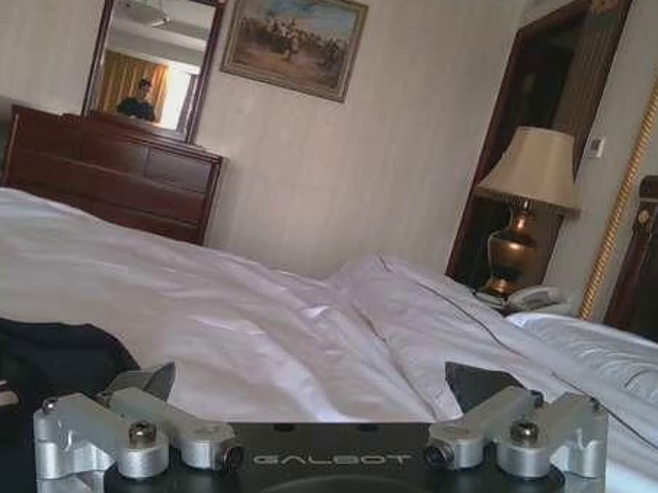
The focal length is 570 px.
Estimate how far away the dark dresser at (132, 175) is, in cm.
308.7
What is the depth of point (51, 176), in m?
3.11
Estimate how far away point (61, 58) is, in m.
3.49
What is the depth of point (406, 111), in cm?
362.6
